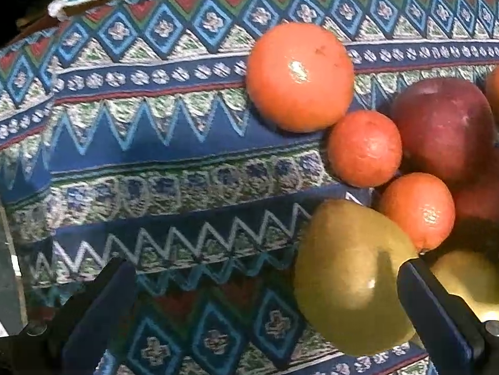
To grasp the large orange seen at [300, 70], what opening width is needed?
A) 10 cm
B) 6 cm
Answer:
B)
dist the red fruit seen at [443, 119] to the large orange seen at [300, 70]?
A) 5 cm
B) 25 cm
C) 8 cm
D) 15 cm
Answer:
C)
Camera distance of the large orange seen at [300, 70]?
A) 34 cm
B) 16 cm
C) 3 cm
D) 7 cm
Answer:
B)
